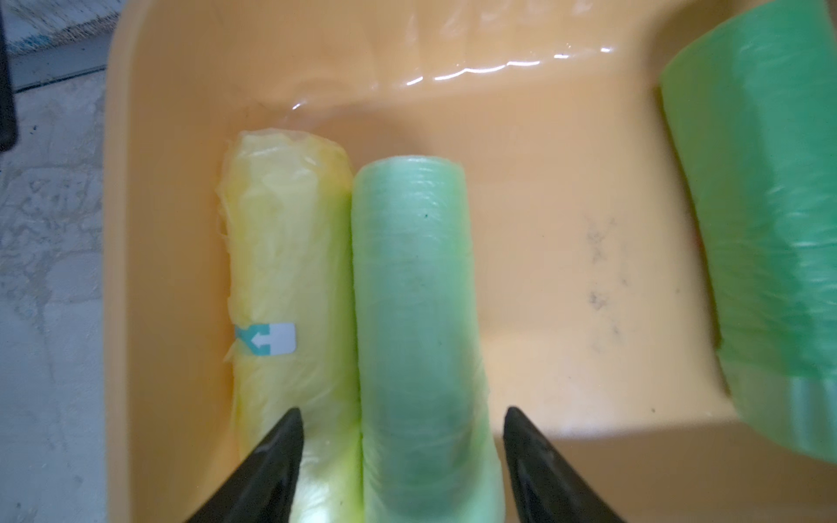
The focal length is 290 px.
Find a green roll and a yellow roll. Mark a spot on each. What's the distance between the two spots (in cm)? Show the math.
Green roll: at (748, 84), depth ~ 10.1 cm
Yellow roll: at (286, 184), depth ~ 10.2 cm
Difference in the image plane ~ 16.4 cm
Depth difference = 10.2 - 10.1 = 0.1 cm
Distance = sqrt(difference in the image plane**2 + depth difference**2) = sqrt(16.4**2 + 0.1**2) = 16.4 cm
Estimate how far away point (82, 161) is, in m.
0.166
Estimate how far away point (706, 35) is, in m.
0.109
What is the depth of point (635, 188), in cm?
12.7
